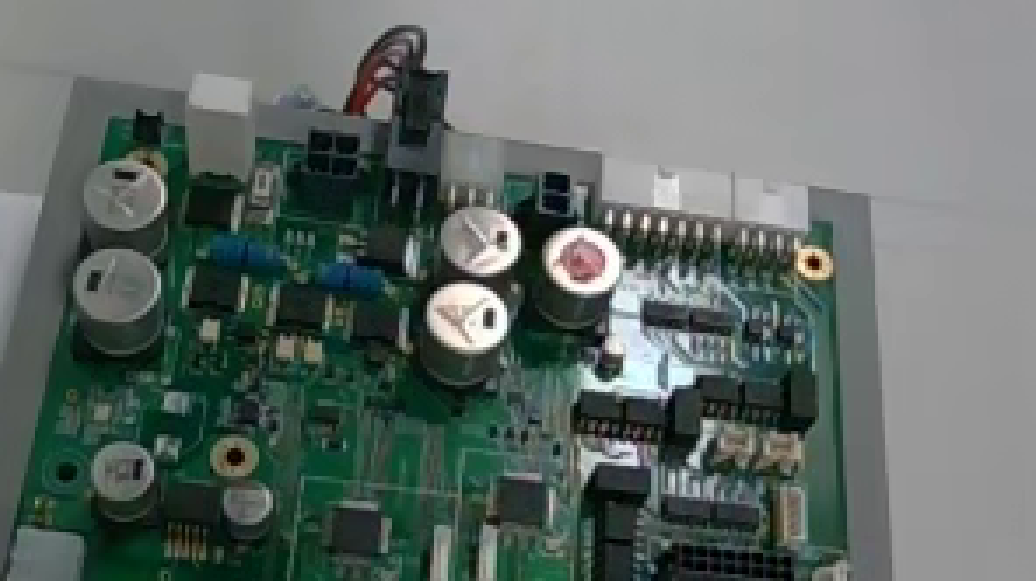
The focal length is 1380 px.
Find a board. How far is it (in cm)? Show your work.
Pixel: (404, 558)
Edge pixels: (40, 416), (844, 499)
Size in the image = √((844 − 40)² + (499 − 416)²) = 808 px
True size ≈ 17.0 cm
Distance = focal length × true size / size in the image = 1380 × 17.0 / 808 = 29.0 cm
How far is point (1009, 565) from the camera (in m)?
0.47
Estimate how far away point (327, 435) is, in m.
0.29
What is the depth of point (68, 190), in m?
0.30
